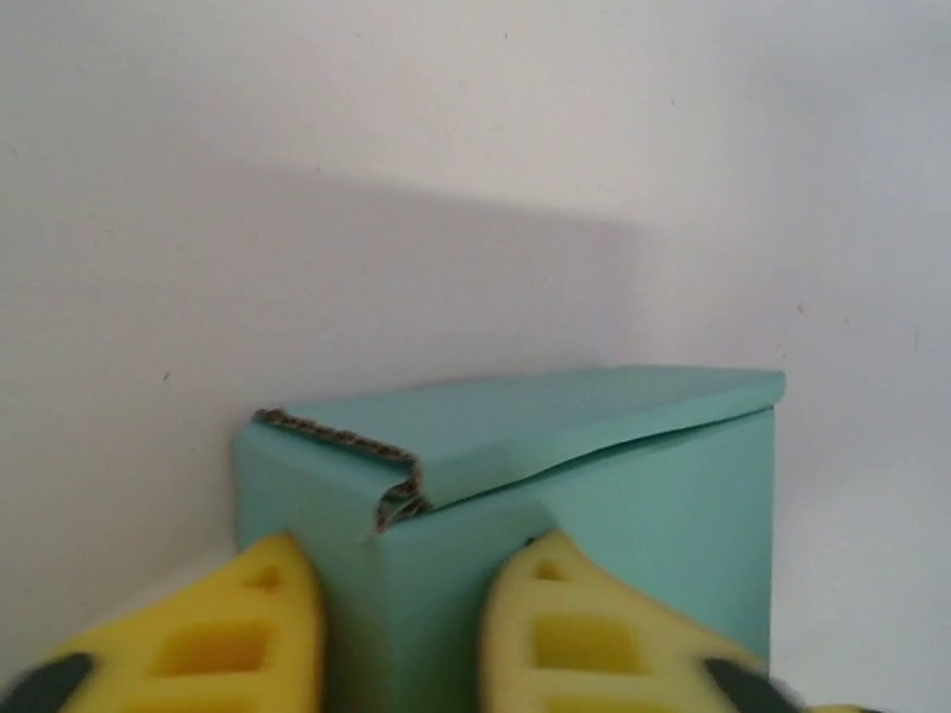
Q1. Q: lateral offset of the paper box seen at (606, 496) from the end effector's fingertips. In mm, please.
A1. 29 mm right.

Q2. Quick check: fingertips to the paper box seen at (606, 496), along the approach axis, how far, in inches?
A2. 0.4 in.

